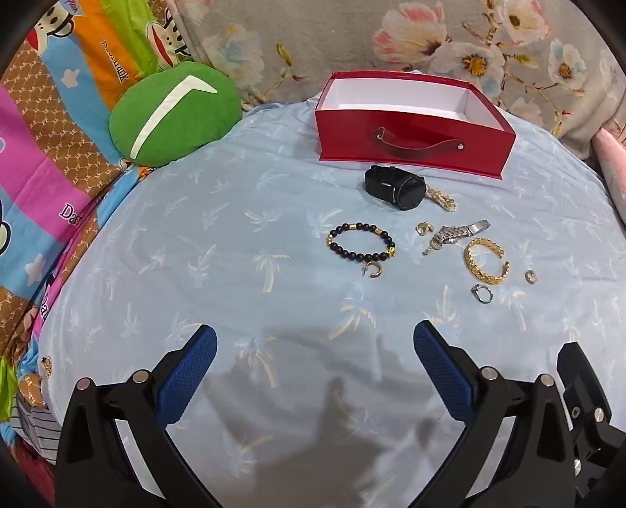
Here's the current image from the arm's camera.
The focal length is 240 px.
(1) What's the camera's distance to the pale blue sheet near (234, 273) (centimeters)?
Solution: 24.9
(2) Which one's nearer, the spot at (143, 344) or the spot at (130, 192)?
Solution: spot at (143, 344)
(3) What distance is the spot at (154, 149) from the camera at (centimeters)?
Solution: 44.1
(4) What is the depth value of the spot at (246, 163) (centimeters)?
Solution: 40.4
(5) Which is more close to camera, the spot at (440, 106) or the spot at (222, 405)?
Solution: spot at (222, 405)
